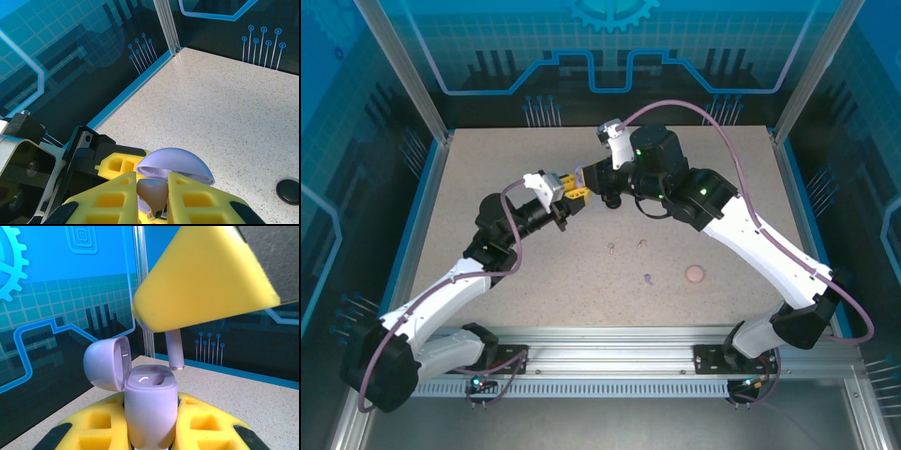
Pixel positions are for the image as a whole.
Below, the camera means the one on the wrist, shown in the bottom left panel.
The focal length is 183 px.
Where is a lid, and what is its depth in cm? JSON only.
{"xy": [103, 363], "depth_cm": 6.4}
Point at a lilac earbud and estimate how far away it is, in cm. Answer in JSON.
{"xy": [175, 349], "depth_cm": 7.0}
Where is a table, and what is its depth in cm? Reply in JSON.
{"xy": [261, 399], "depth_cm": 55.6}
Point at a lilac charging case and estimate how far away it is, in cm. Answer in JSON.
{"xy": [149, 408], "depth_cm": 6.0}
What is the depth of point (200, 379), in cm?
68.8
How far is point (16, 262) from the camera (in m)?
0.460
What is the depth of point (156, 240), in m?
0.762
